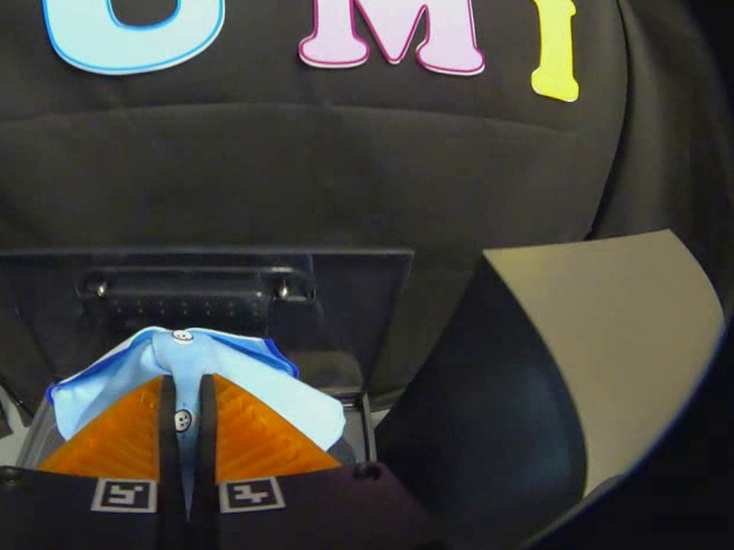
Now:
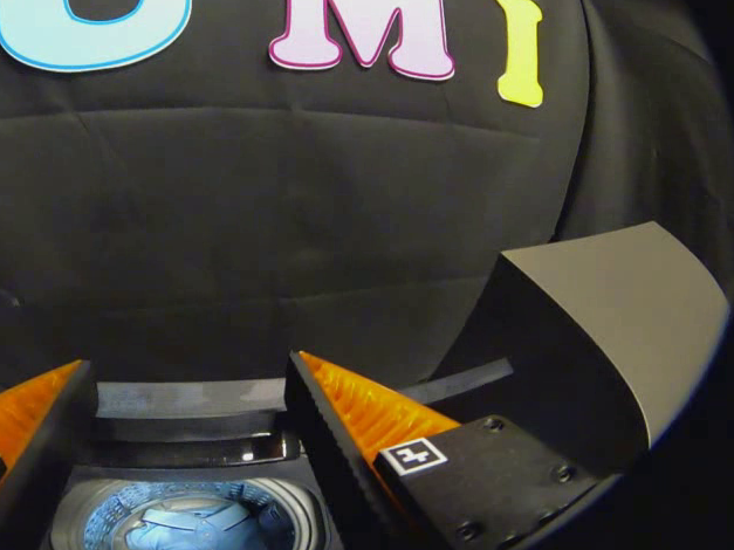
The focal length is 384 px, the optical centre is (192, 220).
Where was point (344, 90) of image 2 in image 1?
[374, 86]
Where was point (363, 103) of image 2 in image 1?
[393, 98]
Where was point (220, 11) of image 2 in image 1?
[252, 13]
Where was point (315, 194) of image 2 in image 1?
[347, 183]
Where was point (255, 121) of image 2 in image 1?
[289, 115]
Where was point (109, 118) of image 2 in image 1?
[156, 114]
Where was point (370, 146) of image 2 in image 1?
[400, 139]
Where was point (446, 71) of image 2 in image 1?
[476, 66]
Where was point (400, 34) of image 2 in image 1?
[428, 31]
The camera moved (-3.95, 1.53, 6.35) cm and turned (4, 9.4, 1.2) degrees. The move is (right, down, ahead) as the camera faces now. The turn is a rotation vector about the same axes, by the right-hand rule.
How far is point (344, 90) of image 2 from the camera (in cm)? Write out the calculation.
Same point in image 1: (374, 86)
Lens distortion: too large to triangulate
Depth by eye ≈ 53.0 cm
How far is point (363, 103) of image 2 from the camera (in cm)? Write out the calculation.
Same point in image 1: (393, 98)
Lens distortion: too large to triangulate
Depth by eye ≈ 54.1 cm
